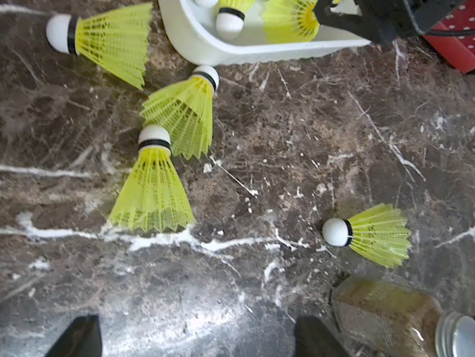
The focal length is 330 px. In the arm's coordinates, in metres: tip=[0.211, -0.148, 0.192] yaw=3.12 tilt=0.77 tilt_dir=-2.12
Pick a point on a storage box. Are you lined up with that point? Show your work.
Storage box: at (239, 51)
Where the gripper would land if lowered straight down: (93, 252)
Gap right in the picture ≈ 0.096 m
Gap up in the picture ≈ 0.147 m
Picture right, in the arm's axes = (cos(yaw), sin(yaw)) = (cos(3.12), sin(3.12)) = (-1.000, 0.022)
Picture up, in the arm's axes = (-sin(yaw), cos(yaw)) = (-0.022, -1.000)
Move = gap right × picture right + gap up × picture up = 0.096 × (-1.000, 0.022) + 0.147 × (-0.022, -1.000) = (-0.099, -0.145) m
New position = tip + move = (0.211, -0.148) + (-0.099, -0.145) = (0.112, -0.293) m
Length of the move = √((-0.099)² + (-0.145)²) = 0.176 m
Lined up (within 0.02 m)? 0.176 ≥ 0.02, so no
